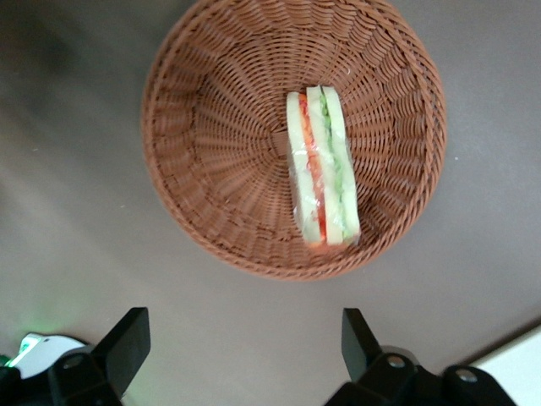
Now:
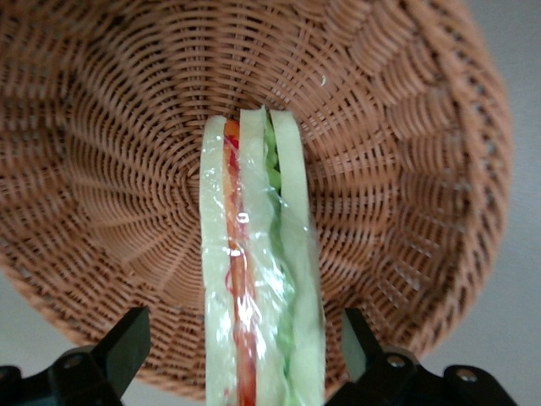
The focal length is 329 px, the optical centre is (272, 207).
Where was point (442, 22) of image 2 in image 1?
[405, 38]
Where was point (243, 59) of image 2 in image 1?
[305, 62]
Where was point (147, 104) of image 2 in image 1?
[249, 90]
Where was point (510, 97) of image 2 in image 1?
[452, 76]
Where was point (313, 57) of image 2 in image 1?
[343, 59]
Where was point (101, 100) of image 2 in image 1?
[221, 89]
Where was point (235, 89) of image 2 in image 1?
[301, 78]
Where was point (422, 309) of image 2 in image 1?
[409, 194]
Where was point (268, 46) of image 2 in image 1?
[319, 55]
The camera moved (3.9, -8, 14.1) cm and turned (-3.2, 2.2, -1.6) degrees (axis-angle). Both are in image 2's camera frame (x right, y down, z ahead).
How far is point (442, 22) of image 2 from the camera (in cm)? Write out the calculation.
Match in image 1: (405, 38)
Lens distortion: small
Without the rotation = (405, 38) rotated by (3.2, -2.2, 1.6) degrees = (399, 21)
Shift in x = 399 − 442 = -43 px
Pixels from centre = 399 − 272 = 127 px
Depth = (focal length × move right − pixels from centre × move ahead) / shift = (329 × 3.9 − 127 × 14.1) / (-43) = (1283.1 − 1790.7) / (-43) = -507.6 / (-43) = 11.8 cm
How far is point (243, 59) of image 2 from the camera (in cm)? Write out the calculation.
Match in image 1: (305, 62)
Lens distortion: small
Without the rotation = (305, 62) rotated by (3.2, -2.2, 1.6) degrees = (297, 41)
Shift in x = 297 − 243 = 54 px
Pixels from centre = 297 − 272 = 25 px
Depth = (focal length × move right − pixels from centre × move ahead) / shift = (329 × 3.9 − 25 × 14.1) / 54 = (1283.1 − 352.5) / 54 = 930.6 / 54 = 17.2 cm
